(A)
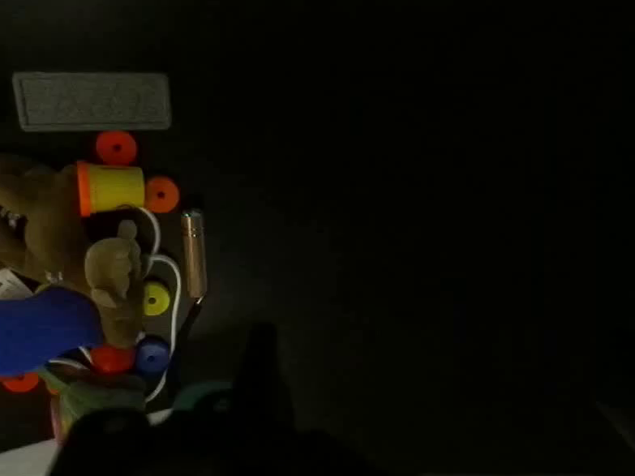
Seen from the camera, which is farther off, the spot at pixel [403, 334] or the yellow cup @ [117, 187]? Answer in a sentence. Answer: My answer is the spot at pixel [403, 334].
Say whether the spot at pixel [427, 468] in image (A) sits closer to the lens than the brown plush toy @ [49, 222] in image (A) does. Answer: No
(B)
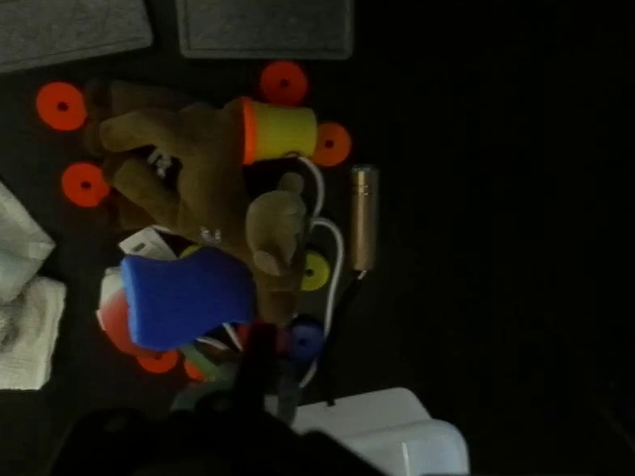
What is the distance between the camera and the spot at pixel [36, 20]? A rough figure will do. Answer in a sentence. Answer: Its depth is about 41 centimetres.
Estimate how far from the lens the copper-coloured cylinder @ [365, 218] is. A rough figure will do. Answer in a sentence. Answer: The copper-coloured cylinder @ [365, 218] sits about 49 centimetres away.
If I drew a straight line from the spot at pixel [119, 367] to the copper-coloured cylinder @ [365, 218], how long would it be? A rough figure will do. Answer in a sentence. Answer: It's about 26 centimetres.
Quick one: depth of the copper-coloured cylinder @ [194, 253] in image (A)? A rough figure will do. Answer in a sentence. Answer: It's 60 centimetres away.
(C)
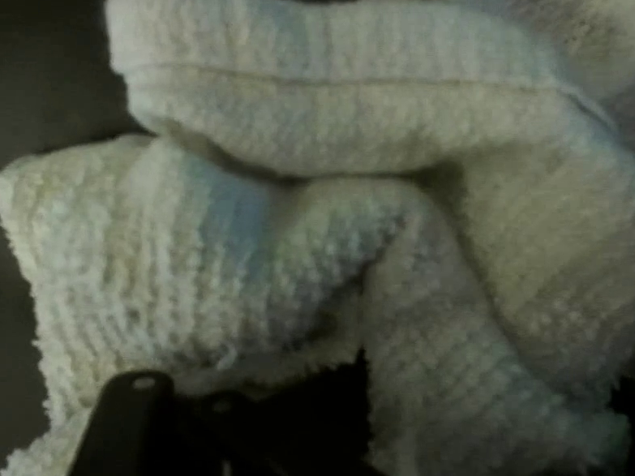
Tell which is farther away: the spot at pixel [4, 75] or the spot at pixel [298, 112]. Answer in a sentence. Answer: It would be the spot at pixel [4, 75].
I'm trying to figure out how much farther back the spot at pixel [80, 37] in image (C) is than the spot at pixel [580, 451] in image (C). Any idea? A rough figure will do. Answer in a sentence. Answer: My estimate is 3 centimetres.
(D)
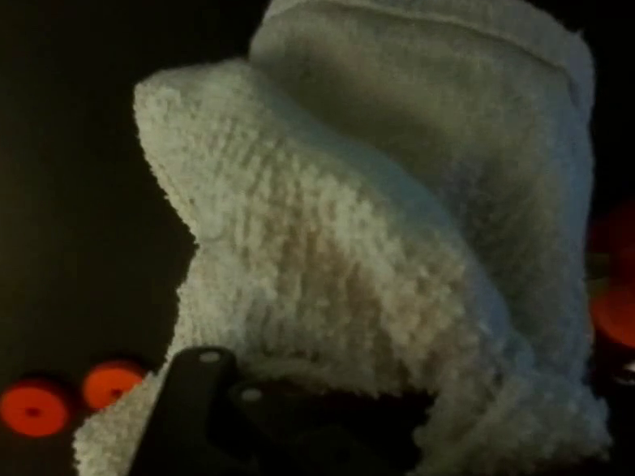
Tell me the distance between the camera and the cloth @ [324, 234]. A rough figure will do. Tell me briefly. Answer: 12 centimetres.
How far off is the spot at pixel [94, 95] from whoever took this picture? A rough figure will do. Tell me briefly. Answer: 27 centimetres or so.
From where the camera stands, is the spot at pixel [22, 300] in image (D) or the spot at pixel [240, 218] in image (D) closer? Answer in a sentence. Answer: The spot at pixel [240, 218] in image (D) is nearer.
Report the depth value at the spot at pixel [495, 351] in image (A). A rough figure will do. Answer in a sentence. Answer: The spot at pixel [495, 351] in image (A) sits about 76 centimetres away.
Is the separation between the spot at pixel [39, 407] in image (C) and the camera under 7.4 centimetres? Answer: No
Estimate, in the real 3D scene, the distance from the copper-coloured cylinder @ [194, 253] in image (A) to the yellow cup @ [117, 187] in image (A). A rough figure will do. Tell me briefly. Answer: Just about 11 centimetres.
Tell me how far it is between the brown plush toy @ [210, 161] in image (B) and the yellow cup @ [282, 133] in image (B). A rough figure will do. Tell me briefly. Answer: About 6 centimetres, straight-line.
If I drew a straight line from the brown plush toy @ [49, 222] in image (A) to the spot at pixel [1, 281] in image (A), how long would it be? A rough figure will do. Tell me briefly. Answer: Just about 9 centimetres.
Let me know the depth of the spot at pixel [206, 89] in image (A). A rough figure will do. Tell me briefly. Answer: 55 centimetres, roughly.
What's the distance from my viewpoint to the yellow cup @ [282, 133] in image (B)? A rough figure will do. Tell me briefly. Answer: 43 centimetres from the camera.
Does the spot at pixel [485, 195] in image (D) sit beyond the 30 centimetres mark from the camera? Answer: No
